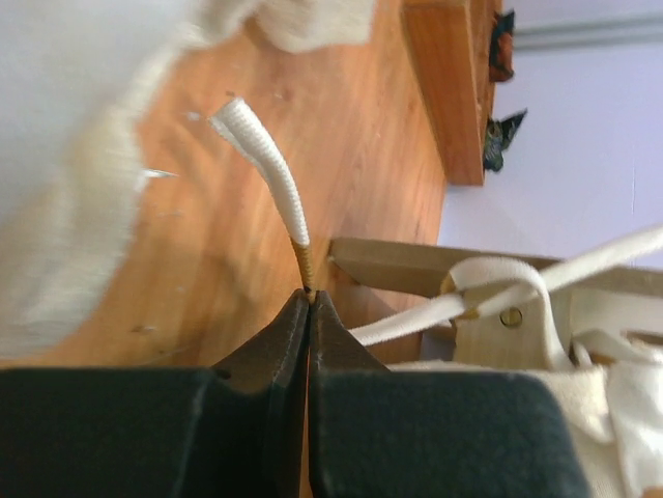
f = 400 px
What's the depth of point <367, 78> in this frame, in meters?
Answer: 0.255 m.
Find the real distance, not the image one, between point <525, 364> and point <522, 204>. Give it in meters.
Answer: 0.440 m.
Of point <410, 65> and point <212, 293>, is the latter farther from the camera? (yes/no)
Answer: No.
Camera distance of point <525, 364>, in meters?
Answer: 0.182 m.
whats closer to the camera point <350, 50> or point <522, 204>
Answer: Point <350, 50>.
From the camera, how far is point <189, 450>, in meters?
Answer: 0.030 m.
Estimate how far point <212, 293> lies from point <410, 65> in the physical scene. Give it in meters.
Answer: 0.288 m.
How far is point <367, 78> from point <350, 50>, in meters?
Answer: 0.031 m.
